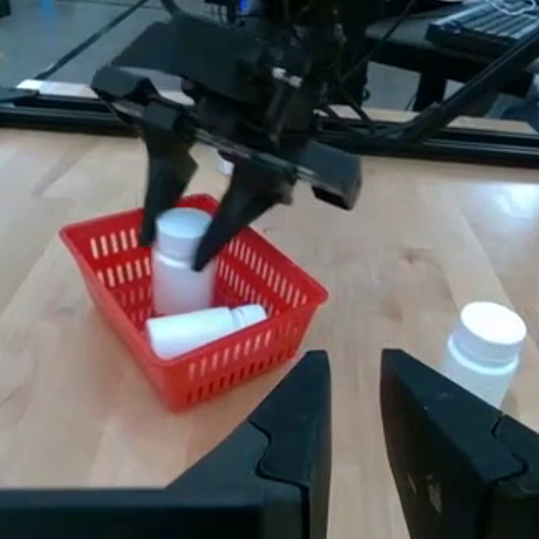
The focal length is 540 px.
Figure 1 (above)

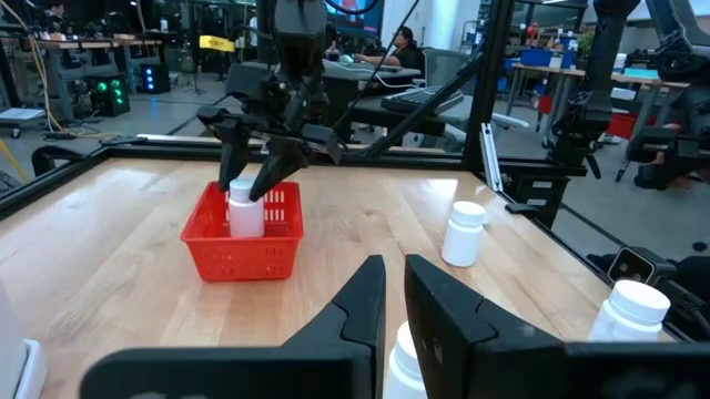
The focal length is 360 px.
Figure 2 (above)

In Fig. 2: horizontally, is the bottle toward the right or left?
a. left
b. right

b.

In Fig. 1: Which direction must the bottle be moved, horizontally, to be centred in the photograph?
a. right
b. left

b.

